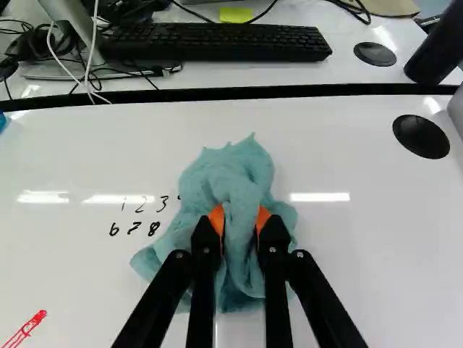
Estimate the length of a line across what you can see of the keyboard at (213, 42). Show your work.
True span ≈ 42.8 cm
Endpoints: (102, 42), (326, 42)
Span in pixels = 326 - 102 = 224 px
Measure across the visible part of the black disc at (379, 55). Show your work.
True span ≈ 8.7 cm
Endpoints: (355, 47), (396, 61)
Span in pixels = sqrt((396 - 355)^2 + (61 - 47)^2) = 43 px
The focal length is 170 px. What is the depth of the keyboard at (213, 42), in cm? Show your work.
Depth = focal length * true span / span in pixels = 170 * 42.8 / 224 = 32.5 cm
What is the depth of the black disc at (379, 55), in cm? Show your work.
Depth = focal length * true span / span in pixels = 170 * 8.7 / 43 = 34.4 cm
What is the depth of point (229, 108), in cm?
29.4
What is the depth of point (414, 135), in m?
0.27
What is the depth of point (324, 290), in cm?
9.8
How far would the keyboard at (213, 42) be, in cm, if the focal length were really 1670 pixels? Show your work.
Depth = focal length * true span / span in pixels = 1670 * 42.8 / 224 = 319.1 cm
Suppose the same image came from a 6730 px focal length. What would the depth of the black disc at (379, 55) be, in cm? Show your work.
Depth = focal length * true span / span in pixels = 6730 * 8.7 / 43 = 1361.7 cm
